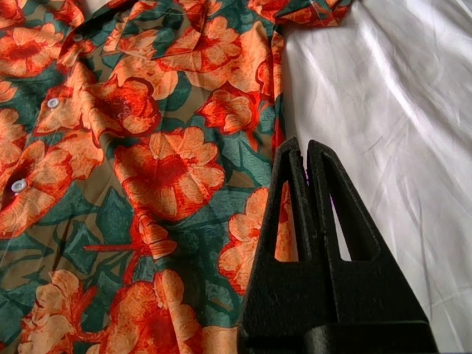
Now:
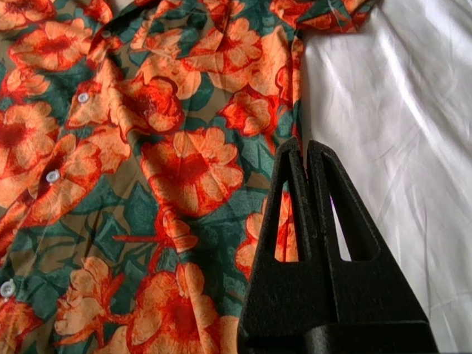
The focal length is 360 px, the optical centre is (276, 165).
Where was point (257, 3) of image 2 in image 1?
[235, 1]
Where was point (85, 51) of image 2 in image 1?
[55, 56]
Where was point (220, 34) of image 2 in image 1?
[197, 33]
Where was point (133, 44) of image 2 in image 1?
[106, 47]
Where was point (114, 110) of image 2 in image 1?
[86, 114]
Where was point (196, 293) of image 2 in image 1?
[174, 302]
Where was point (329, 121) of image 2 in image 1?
[314, 114]
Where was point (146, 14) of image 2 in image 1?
[120, 16]
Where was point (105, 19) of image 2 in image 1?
[77, 22]
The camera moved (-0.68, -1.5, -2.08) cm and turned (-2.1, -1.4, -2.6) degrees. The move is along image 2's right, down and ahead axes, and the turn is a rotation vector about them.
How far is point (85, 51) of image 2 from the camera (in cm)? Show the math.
In image 1: (55, 56)
Lens distortion: small
With the camera's turn undone = (55, 56) rotated by (2.1, 1.4, 2.6) degrees = (70, 33)
Disparity in y = 33 − 51 = -18 px
Pixels from centre = 33 − 165 = -132 px
Depth = (focal length × move down − pixels from centre × move ahead) / disparity = (360 × (-1.5) − (-132) × (-2.08)) / (-18) = (-540 − 274.56) / (-18) = -814.56 / (-18) = 45.3 cm
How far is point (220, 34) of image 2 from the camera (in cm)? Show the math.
In image 1: (197, 33)
Lens distortion: small
With the camera's turn undone = (197, 33) rotated by (2.1, 1.4, 2.6) degrees = (212, 15)
Disparity in y = 15 − 34 = -19 px
Pixels from centre = 15 − 165 = -150 px
Depth = (focal length × move down − pixels from centre × move ahead) / disparity = (360 × (-1.5) − (-150) × (-2.08)) / (-19) = (-540 − 312) / (-19) = -852 / (-19) = 44.8 cm
